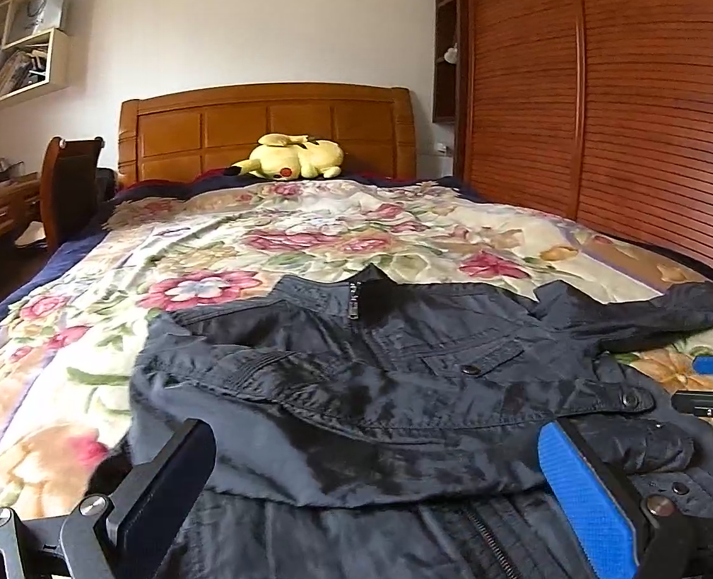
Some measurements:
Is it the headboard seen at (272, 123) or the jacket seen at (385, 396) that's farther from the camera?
The headboard
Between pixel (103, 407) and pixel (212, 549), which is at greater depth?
Pixel (103, 407)
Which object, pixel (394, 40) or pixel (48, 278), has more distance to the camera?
Pixel (394, 40)
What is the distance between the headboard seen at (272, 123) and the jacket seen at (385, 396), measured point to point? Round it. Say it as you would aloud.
One hundred sixty-two centimetres
